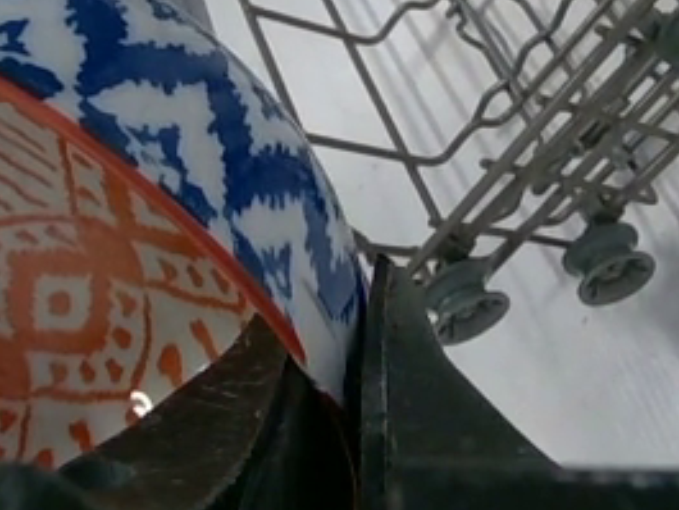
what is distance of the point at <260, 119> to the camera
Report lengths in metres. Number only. 0.11
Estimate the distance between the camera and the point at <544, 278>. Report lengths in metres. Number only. 0.43
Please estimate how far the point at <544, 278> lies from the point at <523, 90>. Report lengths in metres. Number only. 0.08
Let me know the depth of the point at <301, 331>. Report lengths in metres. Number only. 0.10
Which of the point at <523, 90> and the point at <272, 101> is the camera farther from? point at <523, 90>
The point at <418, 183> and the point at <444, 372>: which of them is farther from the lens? point at <418, 183>
